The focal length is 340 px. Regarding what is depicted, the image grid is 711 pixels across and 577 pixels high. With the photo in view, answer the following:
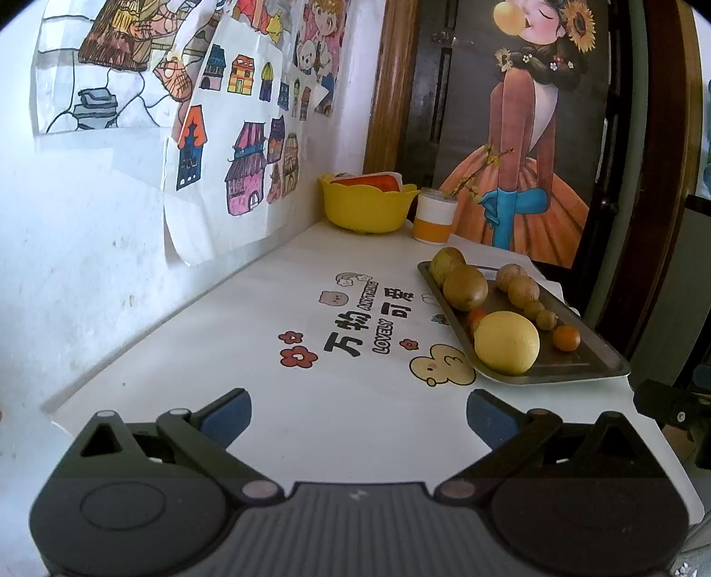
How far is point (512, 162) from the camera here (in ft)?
3.125

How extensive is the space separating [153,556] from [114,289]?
0.814 ft

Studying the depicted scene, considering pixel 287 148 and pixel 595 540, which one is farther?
pixel 287 148

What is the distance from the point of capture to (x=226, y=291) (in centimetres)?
36.5

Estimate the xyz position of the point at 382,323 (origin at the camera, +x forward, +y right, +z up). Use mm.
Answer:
(348, 28, -36)

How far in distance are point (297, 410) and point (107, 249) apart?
0.188 metres

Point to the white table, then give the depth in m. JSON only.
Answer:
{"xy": [247, 339], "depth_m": 0.282}

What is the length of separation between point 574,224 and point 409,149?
25.70 inches

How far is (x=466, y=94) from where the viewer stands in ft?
2.884

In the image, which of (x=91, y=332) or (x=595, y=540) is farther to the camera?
(x=91, y=332)

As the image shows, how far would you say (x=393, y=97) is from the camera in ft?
2.326

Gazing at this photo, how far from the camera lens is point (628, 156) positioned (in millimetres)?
881

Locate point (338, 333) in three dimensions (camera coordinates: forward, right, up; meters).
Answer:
(0.318, -0.016, -0.043)

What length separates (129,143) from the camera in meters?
0.198

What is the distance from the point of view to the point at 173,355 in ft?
0.793

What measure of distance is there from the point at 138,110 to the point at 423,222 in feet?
1.862

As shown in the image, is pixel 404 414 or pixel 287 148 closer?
pixel 404 414

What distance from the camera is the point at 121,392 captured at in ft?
0.615
